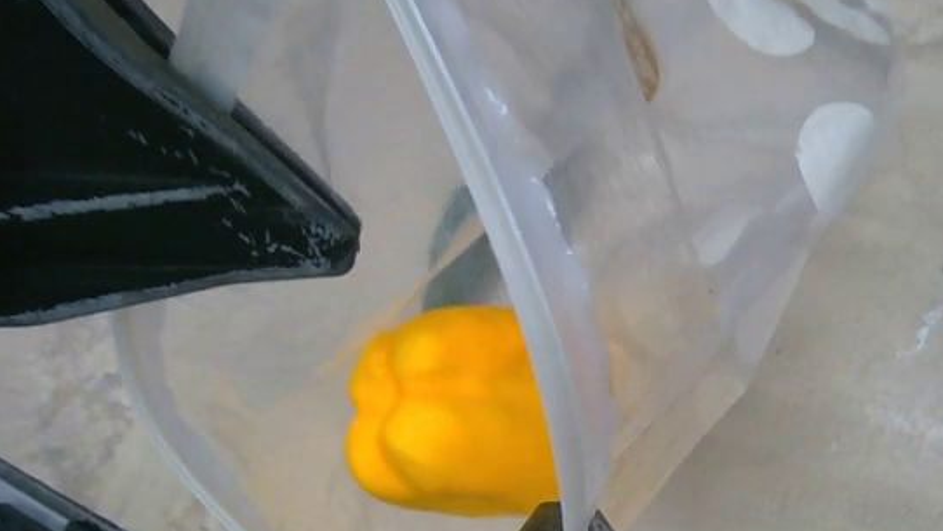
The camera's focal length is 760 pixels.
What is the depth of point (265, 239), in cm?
16.9
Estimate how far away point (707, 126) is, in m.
0.349
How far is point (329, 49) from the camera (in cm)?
44.7
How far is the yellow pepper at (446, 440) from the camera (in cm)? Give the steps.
True span: about 6.1 cm
Edges: (425, 314), (459, 513)
Span in pixels = sqrt((459 - 425)^2 + (513 - 314)^2) = 202 px
Depth = focal length * true span / span in pixels = 760 * 6.1 / 202 = 23.0 cm
